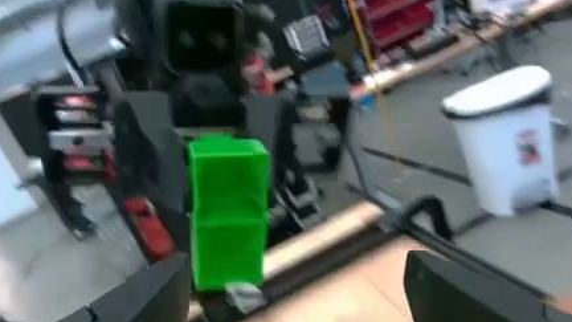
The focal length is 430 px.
distant one of the surface at [150, 111], the surface at [12, 150]: the surface at [12, 150]
lens-to-surface at [489, 166] distance: 2.1 meters
distance from camera to the surface at [560, 276]: 1.7 meters
the surface at [514, 109] ↔ the surface at [489, 166] distance: 0.3 meters
the surface at [514, 109] depth from viewpoint: 2.0 meters
closer: the surface at [240, 158] or the surface at [415, 1]: the surface at [240, 158]
direct distance the surface at [150, 111]–the surface at [12, 150]: 5.1 meters
